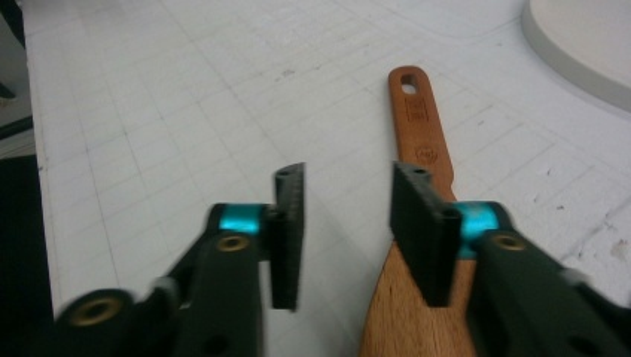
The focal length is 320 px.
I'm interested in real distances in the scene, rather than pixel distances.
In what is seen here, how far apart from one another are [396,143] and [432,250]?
10.7 centimetres

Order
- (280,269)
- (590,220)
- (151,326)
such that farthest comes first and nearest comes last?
(590,220), (280,269), (151,326)

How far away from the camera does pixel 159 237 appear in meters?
0.15

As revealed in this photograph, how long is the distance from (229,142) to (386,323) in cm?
12.7

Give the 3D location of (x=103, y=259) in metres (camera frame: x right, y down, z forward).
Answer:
(-0.098, 0.038, 0.149)

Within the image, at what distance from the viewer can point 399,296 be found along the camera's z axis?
124 mm

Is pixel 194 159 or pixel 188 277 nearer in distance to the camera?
pixel 188 277

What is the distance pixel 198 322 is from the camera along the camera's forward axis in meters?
0.05

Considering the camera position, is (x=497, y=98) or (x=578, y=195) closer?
(x=578, y=195)

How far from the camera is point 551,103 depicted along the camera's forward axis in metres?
0.18

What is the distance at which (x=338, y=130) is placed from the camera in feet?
0.61

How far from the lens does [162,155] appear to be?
0.19 m

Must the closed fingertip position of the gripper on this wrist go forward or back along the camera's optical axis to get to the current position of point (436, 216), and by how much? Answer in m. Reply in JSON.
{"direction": "back", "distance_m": 0.040}

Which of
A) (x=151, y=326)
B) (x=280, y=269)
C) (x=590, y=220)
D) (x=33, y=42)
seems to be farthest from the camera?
(x=33, y=42)

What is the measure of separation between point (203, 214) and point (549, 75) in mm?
221

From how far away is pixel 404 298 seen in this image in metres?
0.12

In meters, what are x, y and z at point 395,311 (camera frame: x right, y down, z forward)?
(0.030, 0.050, 0.121)

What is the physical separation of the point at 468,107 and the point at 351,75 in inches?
3.00

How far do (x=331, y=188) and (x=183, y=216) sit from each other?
0.243 ft

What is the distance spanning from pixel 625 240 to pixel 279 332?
0.476 feet

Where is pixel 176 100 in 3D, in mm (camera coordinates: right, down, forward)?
(-93, -52, 216)

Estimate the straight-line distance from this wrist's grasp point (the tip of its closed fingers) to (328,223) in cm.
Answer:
3.9

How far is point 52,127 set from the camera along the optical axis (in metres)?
0.21

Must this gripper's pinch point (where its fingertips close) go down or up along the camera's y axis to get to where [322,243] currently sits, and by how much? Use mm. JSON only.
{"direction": "down", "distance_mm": 22}

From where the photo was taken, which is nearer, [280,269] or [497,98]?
[280,269]

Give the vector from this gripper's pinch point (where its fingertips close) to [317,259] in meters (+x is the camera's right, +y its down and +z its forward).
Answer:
(-0.008, 0.028, 0.026)

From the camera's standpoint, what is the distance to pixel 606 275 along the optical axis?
4.88 inches
